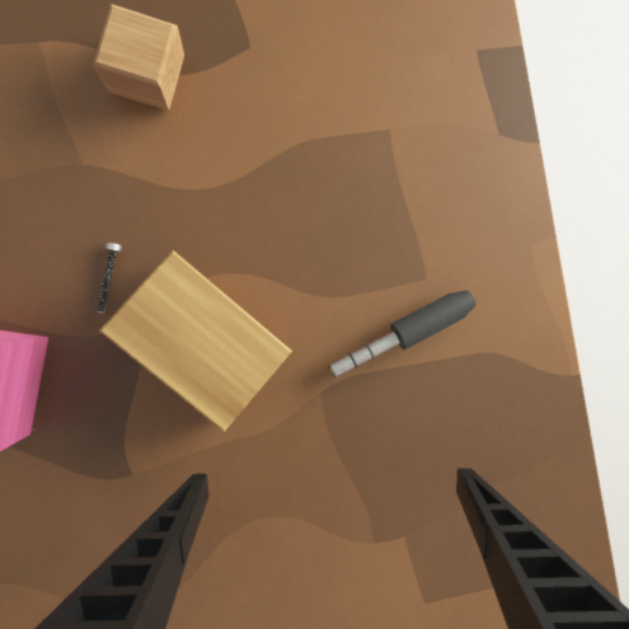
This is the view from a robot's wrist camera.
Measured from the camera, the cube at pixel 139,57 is one hundred sixty-seven millimetres away.
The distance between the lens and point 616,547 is one thousand fifty-three millimetres.
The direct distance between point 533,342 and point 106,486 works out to one hundred seventy-nine millimetres.
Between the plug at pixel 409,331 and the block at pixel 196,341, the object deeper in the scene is the plug.
